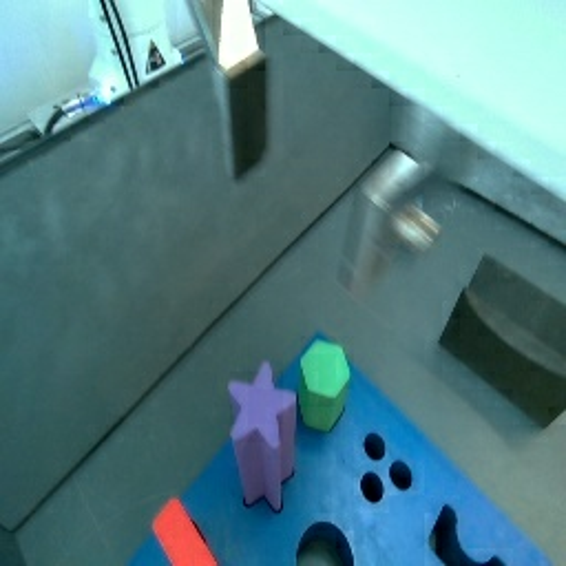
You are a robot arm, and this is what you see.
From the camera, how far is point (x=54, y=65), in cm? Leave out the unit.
51.4
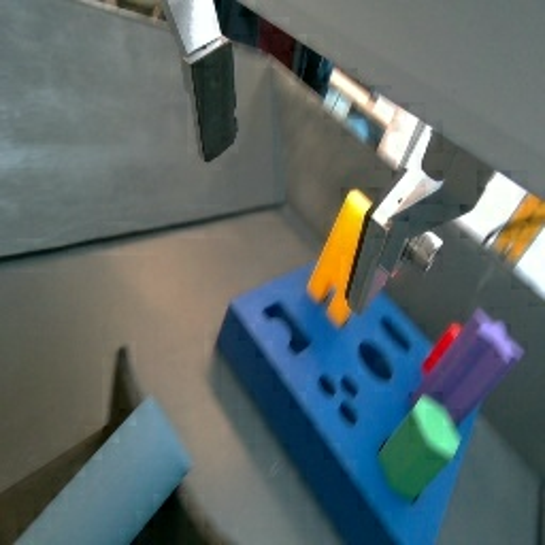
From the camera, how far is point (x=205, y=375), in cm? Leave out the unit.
32.9
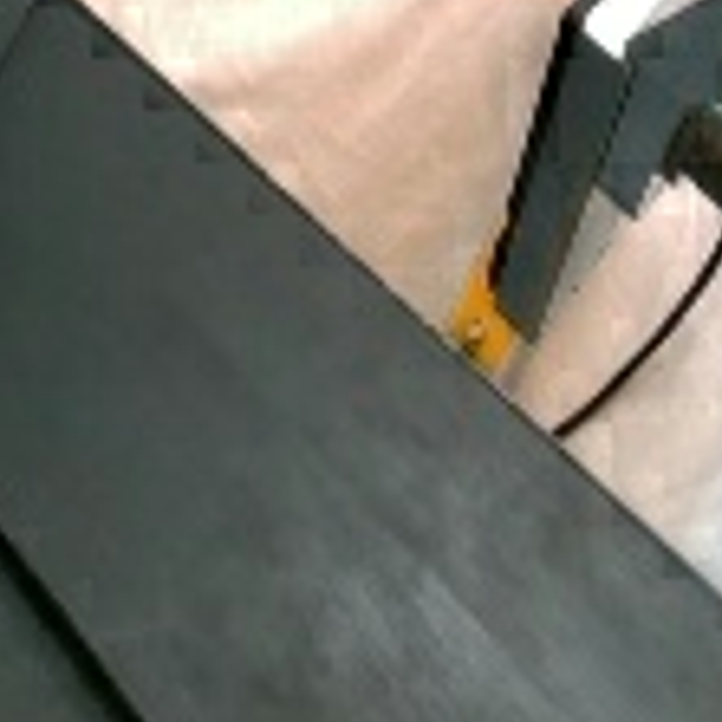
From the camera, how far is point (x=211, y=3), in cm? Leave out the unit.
65.9
